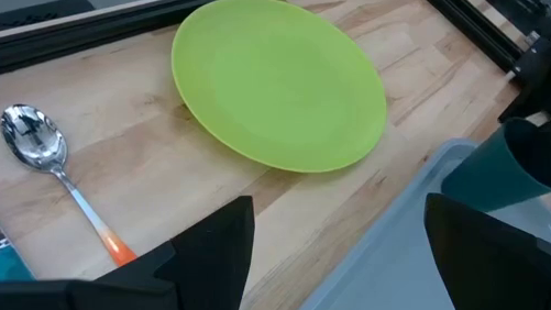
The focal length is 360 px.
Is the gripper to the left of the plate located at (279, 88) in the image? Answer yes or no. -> no
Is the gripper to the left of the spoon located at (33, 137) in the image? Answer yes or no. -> no
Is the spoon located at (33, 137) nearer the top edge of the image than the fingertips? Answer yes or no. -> Yes.
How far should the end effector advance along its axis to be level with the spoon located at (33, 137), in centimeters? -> The spoon located at (33, 137): 14.8 cm.
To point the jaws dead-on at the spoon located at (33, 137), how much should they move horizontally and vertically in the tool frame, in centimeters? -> It's 21.1 cm left and 2.5 cm down in the gripper's frame.
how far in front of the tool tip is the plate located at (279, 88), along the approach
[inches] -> The plate located at (279, 88): 12.1 in.
